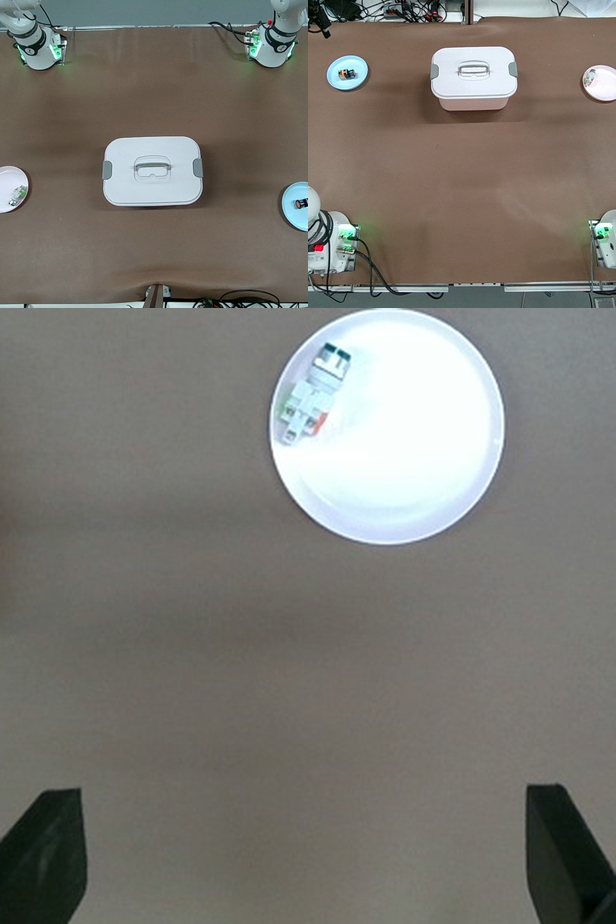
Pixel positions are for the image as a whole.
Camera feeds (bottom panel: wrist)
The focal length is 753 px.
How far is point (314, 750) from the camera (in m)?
0.658
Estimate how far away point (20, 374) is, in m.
0.619
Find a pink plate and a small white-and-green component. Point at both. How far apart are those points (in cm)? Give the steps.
Pink plate: pixel (407, 467), depth ≈ 61.4 cm
Small white-and-green component: pixel (312, 396), depth ≈ 57.8 cm
Offset in the image plane ≈ 9.2 cm
Depth offset = 61.4 - 57.8 = 3.6 cm
Total distance = sqrt(offset in the image plane^2 + depth offset^2) = sqrt(9.2^2 + 3.6^2) = 9.9 cm
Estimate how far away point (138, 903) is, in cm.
68.8
